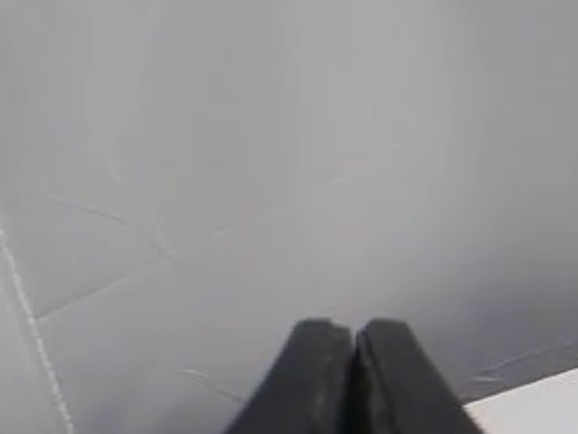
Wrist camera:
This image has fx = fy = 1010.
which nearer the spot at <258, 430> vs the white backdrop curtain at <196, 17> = The spot at <258, 430>
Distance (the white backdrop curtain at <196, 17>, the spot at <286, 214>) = 17.2cm
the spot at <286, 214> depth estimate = 81.7cm
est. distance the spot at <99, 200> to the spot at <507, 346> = 35.1cm
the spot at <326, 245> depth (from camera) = 81.9cm
